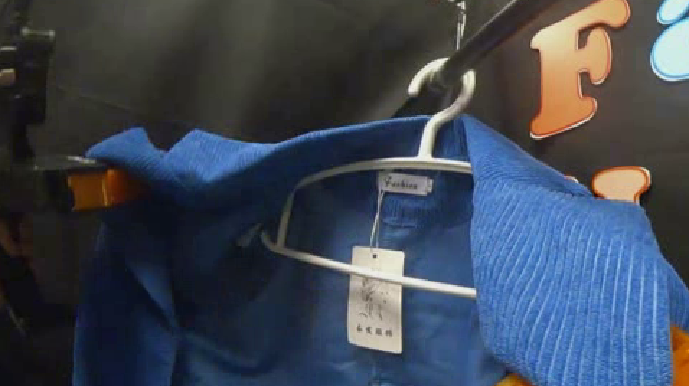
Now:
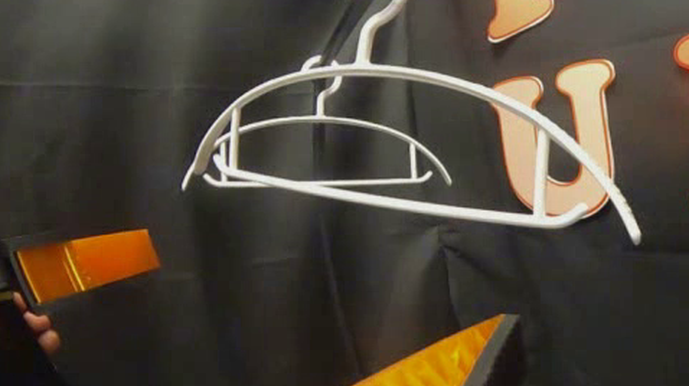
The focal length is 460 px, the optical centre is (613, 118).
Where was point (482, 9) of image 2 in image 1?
[527, 104]
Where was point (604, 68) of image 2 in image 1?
[640, 175]
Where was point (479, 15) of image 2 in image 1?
[523, 109]
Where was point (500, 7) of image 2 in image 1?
[545, 105]
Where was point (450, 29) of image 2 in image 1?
[495, 120]
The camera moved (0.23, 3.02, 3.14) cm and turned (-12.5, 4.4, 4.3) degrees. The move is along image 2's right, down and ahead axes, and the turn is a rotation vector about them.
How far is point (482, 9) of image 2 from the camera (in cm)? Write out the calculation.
Same point in image 1: (527, 104)
Lens distortion: too large to triangulate
Depth ≈ 106.0 cm
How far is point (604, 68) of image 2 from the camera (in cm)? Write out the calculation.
Same point in image 1: (640, 175)
Lens distortion: too large to triangulate
Depth ≈ 85.9 cm
